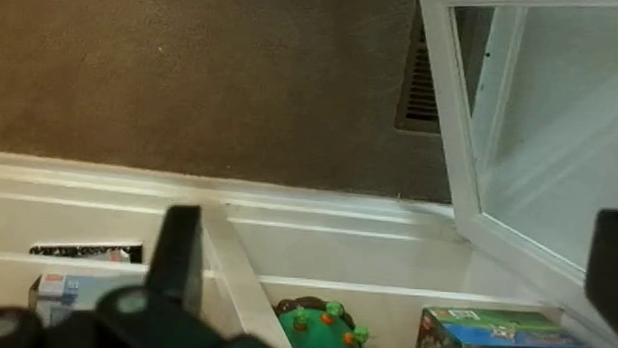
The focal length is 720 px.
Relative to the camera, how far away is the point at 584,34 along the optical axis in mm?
1106

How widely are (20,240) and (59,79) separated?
0.960 feet

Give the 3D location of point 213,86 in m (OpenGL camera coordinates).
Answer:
(-0.178, 0.163, -1.330)

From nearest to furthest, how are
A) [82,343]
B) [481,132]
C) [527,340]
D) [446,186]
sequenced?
[82,343] < [527,340] < [481,132] < [446,186]

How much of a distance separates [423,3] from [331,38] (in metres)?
0.178

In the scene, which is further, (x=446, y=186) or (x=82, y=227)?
(x=446, y=186)

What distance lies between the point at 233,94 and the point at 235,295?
1.799 ft

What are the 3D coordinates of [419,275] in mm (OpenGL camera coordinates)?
(203, -188, -1369)

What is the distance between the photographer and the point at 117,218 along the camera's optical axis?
1208 millimetres

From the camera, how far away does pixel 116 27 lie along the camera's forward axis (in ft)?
4.130

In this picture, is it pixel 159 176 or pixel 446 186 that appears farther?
pixel 446 186

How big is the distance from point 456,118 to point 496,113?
7.9cm

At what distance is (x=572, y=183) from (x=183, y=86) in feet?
2.226

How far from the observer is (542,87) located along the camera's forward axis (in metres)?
1.224

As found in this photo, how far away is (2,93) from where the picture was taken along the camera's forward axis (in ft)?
4.076

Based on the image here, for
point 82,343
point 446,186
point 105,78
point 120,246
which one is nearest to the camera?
point 82,343

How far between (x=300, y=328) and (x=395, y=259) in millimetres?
434

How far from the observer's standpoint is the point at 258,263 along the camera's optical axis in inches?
51.03

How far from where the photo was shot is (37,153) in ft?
4.227

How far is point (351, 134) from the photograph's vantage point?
1.423m

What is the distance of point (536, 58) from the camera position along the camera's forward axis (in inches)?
49.06

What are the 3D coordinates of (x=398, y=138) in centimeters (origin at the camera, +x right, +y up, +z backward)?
(17.6, 7.1, -144.8)

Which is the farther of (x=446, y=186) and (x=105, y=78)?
(x=446, y=186)
